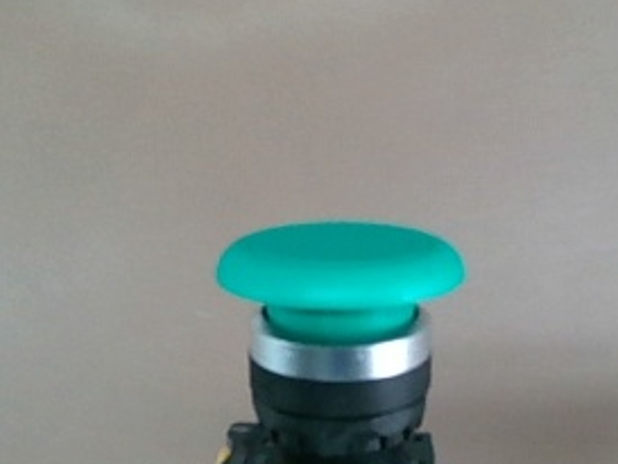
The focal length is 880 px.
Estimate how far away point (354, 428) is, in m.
0.135
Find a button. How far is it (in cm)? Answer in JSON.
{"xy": [340, 265], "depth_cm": 13.2}
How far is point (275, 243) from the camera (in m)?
0.141
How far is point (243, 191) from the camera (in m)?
0.465
